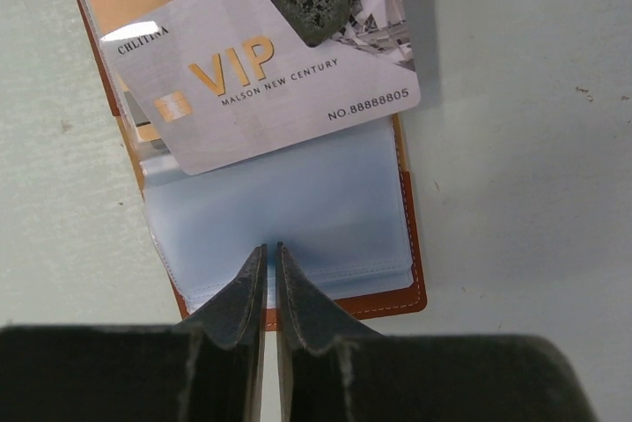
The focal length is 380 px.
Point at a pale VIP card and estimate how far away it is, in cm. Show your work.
Pixel: (241, 92)
Edge pixels: (137, 101), (404, 19)
Apparent size = √((404 − 137)² + (101 − 19)²) = 279 px
True size ≈ 8.6 cm
Depth = focal length × true size / apparent size = 380 × 8.6 / 279 = 11.7 cm
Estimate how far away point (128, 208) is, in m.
0.157
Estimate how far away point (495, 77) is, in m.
0.139
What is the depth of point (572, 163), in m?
0.146
